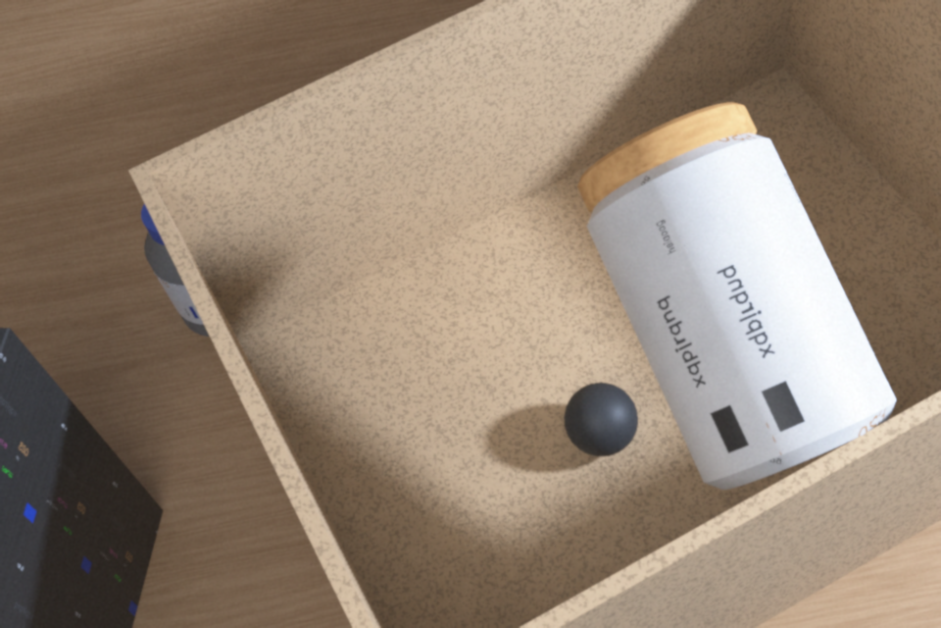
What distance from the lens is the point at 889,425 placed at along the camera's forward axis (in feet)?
1.69

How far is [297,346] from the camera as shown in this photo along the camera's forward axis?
76.1cm

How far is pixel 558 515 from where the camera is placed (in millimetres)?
689

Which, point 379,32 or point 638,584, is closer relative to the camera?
point 638,584

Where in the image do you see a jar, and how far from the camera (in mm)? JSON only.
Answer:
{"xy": [732, 296], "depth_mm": 514}

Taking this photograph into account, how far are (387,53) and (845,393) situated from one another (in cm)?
28.5

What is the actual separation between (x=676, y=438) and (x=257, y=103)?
0.37m

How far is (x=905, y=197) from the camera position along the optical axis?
763 mm

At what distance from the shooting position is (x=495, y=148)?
0.74m

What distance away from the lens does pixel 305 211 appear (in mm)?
704

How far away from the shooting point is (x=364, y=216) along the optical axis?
73.3 cm

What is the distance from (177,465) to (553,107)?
29.6cm

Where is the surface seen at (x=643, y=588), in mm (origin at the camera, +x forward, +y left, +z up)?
(503, -68, -107)

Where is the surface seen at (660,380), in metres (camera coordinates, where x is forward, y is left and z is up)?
(0.549, -0.081, -0.028)

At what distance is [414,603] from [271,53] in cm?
40.8

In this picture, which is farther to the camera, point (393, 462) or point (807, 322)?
point (393, 462)

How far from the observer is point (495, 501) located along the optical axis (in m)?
0.70

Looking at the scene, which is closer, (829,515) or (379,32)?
(829,515)
